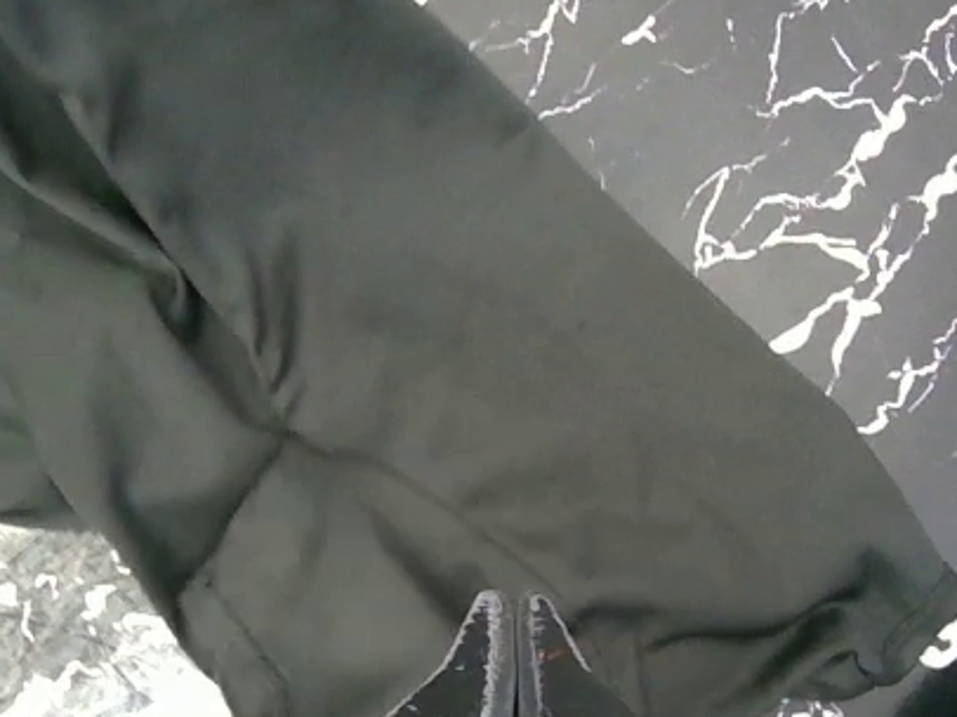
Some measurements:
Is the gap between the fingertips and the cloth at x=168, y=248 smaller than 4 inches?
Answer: nope
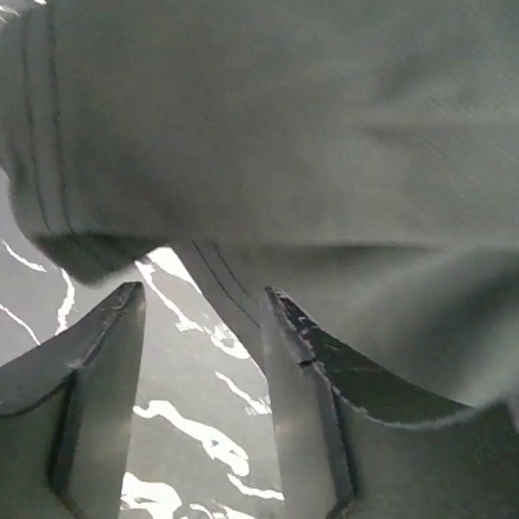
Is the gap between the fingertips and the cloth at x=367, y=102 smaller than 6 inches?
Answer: yep
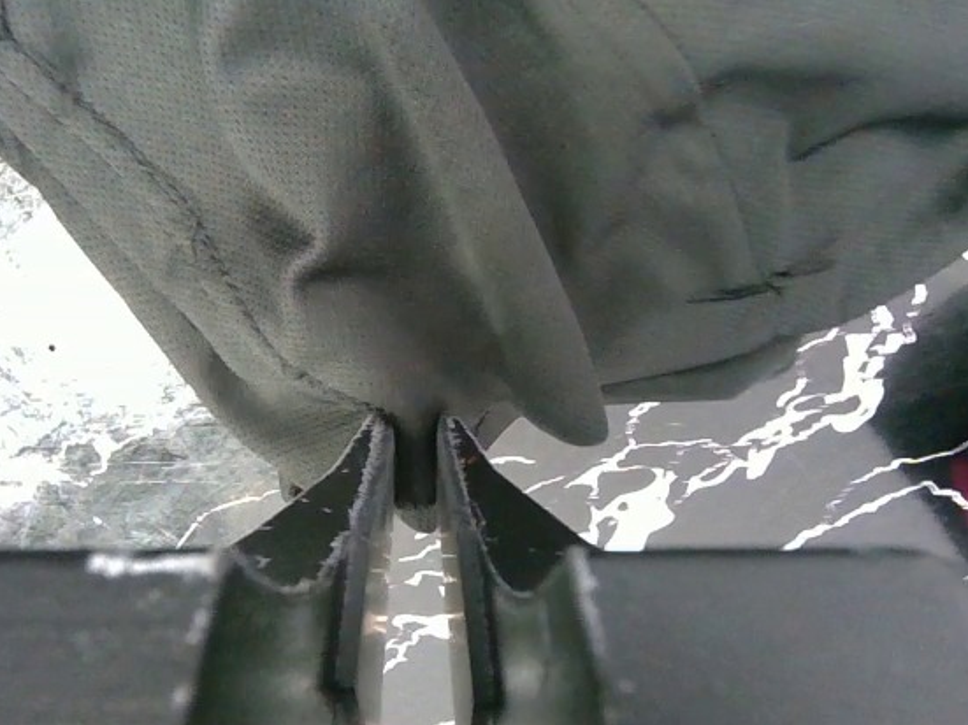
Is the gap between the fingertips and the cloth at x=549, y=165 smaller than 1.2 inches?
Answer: nope
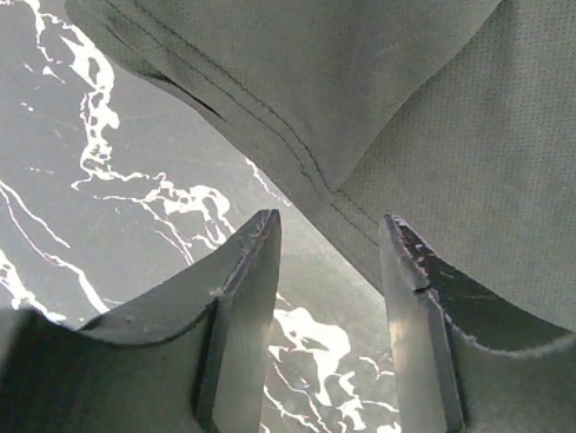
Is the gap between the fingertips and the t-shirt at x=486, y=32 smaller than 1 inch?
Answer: nope
